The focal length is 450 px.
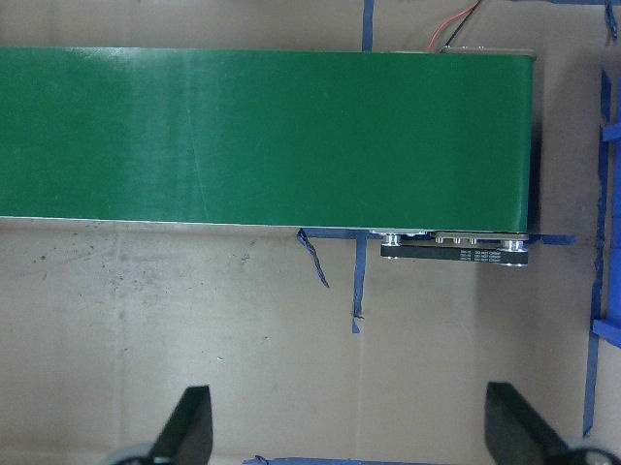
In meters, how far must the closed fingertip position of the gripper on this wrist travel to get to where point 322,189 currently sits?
0.25

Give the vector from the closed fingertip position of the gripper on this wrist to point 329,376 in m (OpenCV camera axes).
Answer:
(0.006, 0.092, 0.308)

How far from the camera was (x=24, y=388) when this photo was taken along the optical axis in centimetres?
47.8

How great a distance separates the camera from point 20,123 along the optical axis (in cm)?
39.6

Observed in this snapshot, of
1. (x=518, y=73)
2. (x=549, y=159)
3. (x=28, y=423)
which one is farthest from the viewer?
(x=28, y=423)

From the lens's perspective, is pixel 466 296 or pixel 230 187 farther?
pixel 466 296

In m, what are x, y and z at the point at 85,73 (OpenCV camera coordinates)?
(-0.197, -0.139, 0.391)

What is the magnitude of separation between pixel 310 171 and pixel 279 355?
200 millimetres

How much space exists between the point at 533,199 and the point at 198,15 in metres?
0.39

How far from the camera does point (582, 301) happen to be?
45.6 centimetres

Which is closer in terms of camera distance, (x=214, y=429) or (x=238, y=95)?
(x=238, y=95)

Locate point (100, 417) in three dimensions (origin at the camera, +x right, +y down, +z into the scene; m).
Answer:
(-0.225, 0.196, 0.477)

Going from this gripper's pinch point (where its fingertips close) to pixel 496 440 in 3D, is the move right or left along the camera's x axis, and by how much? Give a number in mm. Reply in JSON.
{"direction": "right", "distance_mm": 44}

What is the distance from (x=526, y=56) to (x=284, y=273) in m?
0.29

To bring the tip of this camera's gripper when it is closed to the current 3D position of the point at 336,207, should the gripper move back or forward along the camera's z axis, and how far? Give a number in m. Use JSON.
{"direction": "forward", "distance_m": 0.228}

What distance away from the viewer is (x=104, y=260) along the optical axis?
1.539ft

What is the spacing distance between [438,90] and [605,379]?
1.120 ft

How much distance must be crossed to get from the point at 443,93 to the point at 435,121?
25mm

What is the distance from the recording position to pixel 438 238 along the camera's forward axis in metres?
0.39

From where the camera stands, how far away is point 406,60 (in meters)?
0.38

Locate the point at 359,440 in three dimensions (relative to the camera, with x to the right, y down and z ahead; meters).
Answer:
(0.049, 0.217, 0.470)

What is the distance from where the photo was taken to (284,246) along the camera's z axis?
0.46 m

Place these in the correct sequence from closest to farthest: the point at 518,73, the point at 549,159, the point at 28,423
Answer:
the point at 518,73 < the point at 549,159 < the point at 28,423

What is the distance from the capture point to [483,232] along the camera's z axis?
1.260ft

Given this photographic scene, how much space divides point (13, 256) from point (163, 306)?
16.8 cm

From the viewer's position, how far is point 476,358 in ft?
1.52

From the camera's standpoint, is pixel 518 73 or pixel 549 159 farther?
pixel 549 159
